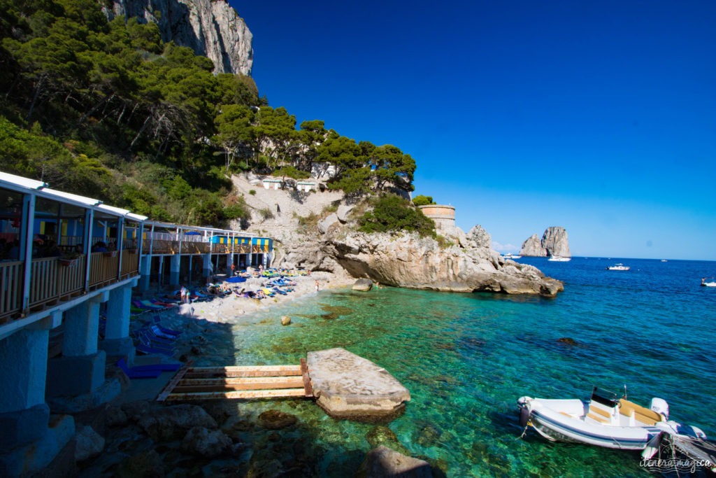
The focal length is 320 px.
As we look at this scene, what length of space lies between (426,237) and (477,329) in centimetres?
1543

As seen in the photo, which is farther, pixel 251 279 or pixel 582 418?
pixel 251 279

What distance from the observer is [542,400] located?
809 centimetres

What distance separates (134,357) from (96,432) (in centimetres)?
403

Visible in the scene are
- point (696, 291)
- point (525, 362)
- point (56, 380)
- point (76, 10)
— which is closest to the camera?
point (56, 380)

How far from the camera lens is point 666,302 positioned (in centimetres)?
3238

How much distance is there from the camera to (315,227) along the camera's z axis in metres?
36.3

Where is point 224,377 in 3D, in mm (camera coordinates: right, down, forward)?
(-3817, 3946, 9047)

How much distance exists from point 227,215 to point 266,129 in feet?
48.0

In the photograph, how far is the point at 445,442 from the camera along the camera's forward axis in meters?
7.19

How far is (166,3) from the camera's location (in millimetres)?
56875

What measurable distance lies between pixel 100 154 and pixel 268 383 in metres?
25.6

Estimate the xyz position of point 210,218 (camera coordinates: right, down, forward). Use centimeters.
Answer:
(-1404, -192, 3012)

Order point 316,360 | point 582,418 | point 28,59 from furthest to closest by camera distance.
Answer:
point 28,59
point 316,360
point 582,418

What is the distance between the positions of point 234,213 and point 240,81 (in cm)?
3557

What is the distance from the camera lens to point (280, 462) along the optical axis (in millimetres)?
5883

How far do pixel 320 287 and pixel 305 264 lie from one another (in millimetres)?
7693

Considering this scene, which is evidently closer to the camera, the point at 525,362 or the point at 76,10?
the point at 525,362

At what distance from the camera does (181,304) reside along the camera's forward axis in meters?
16.0

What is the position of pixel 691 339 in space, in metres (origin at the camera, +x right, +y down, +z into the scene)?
(18.90, 5.66, 17.97)

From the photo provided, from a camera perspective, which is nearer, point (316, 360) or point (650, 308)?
point (316, 360)

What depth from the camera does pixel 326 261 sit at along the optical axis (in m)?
36.1

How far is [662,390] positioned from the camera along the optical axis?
34.8 ft
